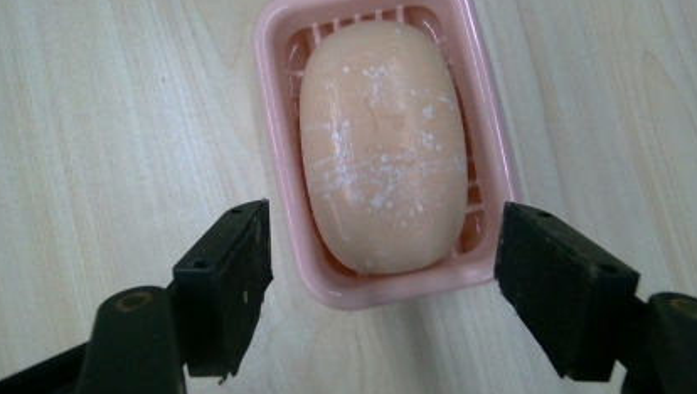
Could you estimate how far the pink soap dish seen at (273, 122) is from the camera? Tell me briefly. It may not be in the frame, in which case answer "missing".

13.5 cm or so.

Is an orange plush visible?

no

Find a peach oval soap bar and give the pixel. It may not be in the frame, in which case answer "missing".

(381, 147)

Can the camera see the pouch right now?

no

